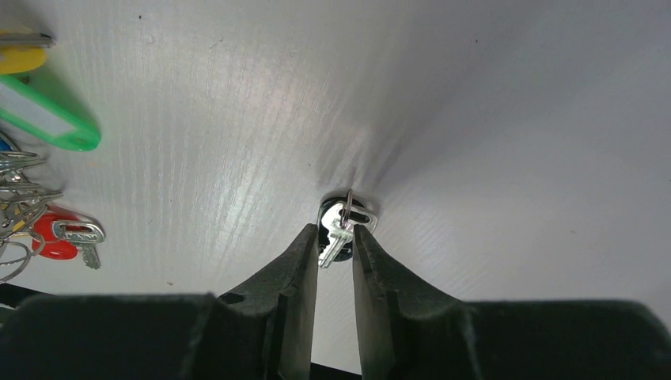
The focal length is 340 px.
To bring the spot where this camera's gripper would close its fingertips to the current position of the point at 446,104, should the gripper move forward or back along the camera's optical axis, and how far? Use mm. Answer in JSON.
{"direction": "back", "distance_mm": 28}

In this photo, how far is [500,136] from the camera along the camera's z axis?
0.128 metres

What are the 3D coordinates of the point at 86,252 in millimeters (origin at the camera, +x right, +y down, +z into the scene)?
(-157, 39, 209)

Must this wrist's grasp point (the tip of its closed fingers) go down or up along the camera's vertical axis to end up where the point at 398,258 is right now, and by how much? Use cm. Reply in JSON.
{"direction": "down", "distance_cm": 2.0}

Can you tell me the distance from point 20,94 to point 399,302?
5.91 inches

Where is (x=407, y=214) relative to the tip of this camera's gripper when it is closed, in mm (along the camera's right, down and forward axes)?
(34, -5, 12)

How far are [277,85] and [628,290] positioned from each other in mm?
213

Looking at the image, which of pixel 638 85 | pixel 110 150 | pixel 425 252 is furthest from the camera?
pixel 425 252

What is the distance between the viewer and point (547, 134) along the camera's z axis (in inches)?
4.92

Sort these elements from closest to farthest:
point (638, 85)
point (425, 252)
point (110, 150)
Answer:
1. point (638, 85)
2. point (110, 150)
3. point (425, 252)

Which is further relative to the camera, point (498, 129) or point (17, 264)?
point (17, 264)

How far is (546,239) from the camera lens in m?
0.163

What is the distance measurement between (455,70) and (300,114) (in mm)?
57

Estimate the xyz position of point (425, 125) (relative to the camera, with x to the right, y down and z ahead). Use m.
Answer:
(0.032, -0.024, 0.128)

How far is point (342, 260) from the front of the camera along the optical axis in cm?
18.3

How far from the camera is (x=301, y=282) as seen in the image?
0.084 m

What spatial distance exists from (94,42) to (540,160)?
171 mm

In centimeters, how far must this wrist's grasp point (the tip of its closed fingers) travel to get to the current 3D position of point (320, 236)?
2.4

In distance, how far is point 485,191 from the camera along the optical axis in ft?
0.482

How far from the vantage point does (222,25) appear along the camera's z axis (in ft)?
0.361

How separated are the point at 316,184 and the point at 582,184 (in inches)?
4.37

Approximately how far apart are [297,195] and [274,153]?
2.4 centimetres

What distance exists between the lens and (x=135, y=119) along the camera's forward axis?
139 mm

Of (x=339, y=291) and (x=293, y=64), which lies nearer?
(x=293, y=64)

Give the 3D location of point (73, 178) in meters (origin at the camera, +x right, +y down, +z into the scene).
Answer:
(-0.131, -0.006, 0.167)

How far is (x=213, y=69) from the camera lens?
121mm

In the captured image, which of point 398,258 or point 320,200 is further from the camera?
point 398,258
